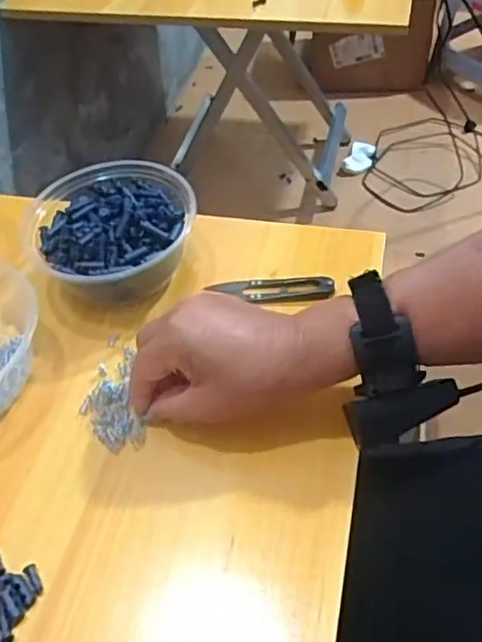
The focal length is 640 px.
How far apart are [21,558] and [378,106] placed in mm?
1284

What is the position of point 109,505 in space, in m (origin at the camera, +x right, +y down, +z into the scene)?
(-0.080, 0.111, 0.412)

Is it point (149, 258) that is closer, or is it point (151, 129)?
point (149, 258)

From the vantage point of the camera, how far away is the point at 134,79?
4.227 ft

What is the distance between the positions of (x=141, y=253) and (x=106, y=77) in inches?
35.28

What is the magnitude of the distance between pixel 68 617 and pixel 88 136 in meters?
0.930

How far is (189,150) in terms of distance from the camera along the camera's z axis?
4.220ft

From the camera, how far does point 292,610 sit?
0.373 m

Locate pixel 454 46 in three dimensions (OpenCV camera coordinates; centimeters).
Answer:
(51.3, -66.2, 143.9)

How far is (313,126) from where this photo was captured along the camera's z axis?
1.361m

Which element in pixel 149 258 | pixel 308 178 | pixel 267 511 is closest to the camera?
pixel 267 511

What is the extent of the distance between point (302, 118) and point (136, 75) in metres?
0.376

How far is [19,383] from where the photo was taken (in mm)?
466

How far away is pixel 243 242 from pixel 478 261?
0.747 feet

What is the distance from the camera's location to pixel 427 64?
4.484ft

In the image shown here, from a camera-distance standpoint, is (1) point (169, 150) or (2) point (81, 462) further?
(1) point (169, 150)

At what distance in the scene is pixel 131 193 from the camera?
519 mm

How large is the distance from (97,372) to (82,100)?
31.63 inches

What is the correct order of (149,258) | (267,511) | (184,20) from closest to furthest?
(267,511), (149,258), (184,20)

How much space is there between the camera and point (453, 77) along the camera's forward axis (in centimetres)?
144.4

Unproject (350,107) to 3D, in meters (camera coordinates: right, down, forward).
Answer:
(0.257, -0.502, 1.425)

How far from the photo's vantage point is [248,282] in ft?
1.679

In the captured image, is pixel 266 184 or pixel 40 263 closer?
pixel 40 263
